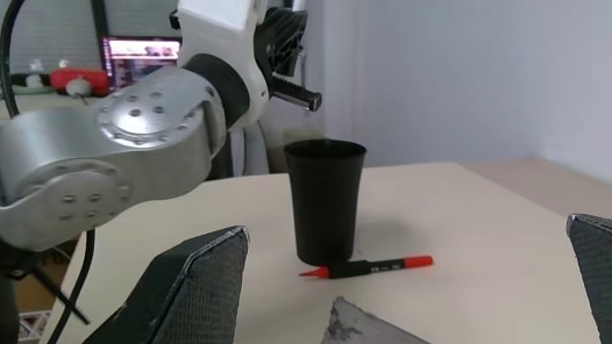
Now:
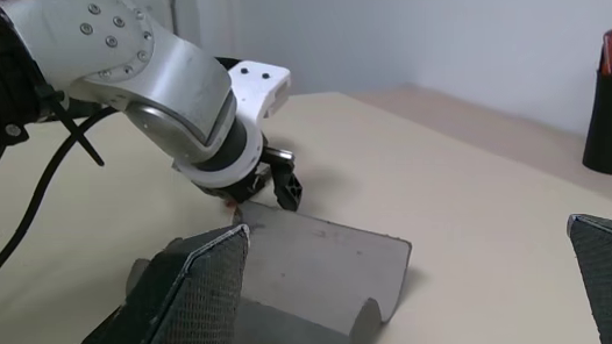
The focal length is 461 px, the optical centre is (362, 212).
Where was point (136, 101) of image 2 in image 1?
moved
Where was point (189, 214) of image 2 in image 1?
[298, 298]
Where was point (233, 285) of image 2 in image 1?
on the gripper
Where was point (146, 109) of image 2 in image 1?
moved
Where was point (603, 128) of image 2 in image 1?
out of view
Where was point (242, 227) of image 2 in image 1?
on the gripper
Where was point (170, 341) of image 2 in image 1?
on the gripper
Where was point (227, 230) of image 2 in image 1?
on the gripper
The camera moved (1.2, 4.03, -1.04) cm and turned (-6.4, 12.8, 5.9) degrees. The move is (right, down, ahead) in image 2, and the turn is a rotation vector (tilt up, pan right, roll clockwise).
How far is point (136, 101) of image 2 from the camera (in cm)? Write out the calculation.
Same point in image 1: it moved, so can't triangulate
Depth by eye ≈ 27.0 cm
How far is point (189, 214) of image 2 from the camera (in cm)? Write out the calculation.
Same point in image 1: (298, 298)
Lens distortion: small
With the camera's turn undone = (298, 298) rotated by (6.4, -12.8, -5.9) degrees = (197, 261)
Shift in y = 261 − 214 = 47 px
Pixels from centre = 261 − 212 = 49 px
Depth = (focal length × move down − pixels from centre × move ahead) / shift = (461 × 4.03 − 49 × (-1.04)) / 47 = (1857.83 − (-50.96)) / 47 = 1908.79 / 47 = 40.6 cm
